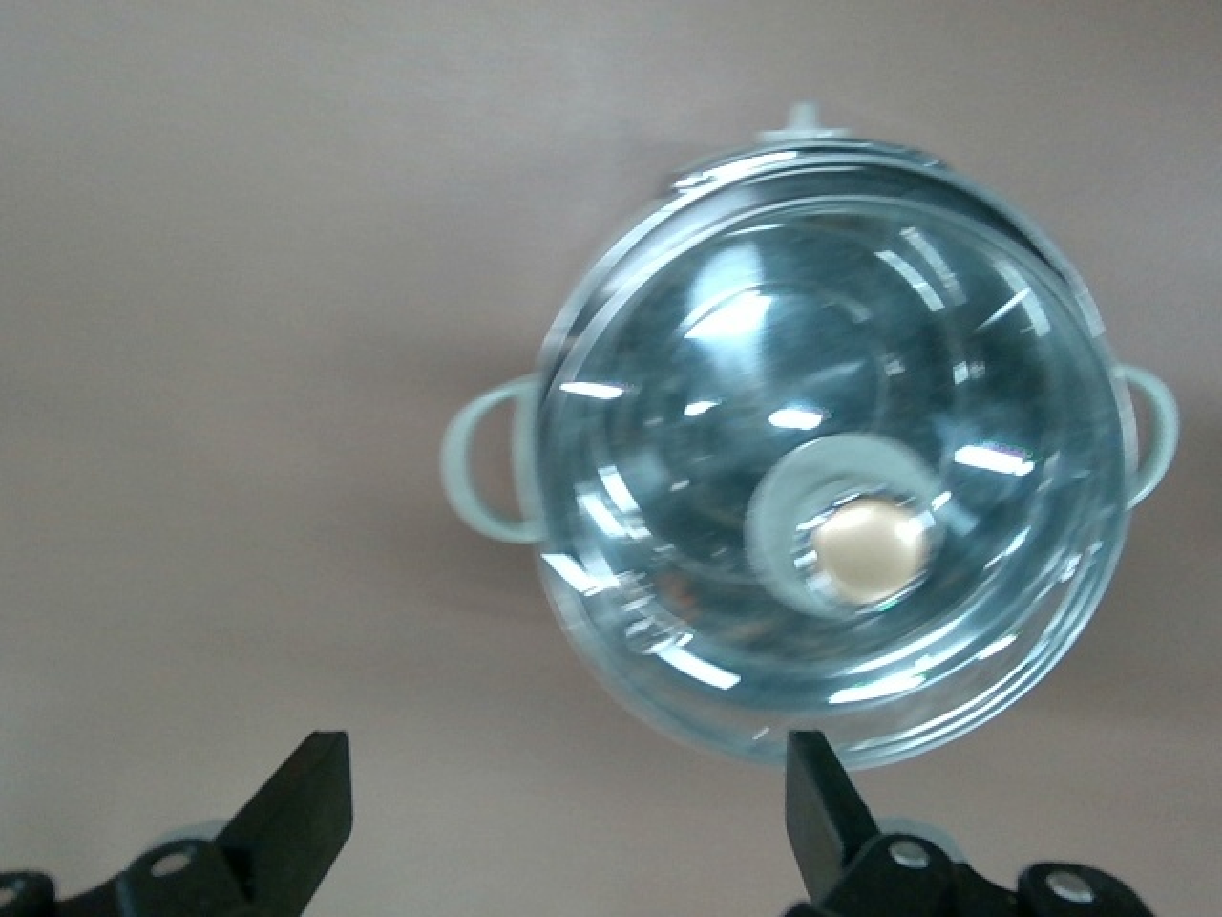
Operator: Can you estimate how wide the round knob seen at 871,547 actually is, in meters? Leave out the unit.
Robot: 0.034
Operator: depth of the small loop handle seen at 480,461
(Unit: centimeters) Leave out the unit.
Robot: 44.2
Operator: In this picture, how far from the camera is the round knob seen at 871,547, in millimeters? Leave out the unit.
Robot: 242
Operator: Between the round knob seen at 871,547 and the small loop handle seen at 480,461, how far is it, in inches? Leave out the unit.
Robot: 10.3
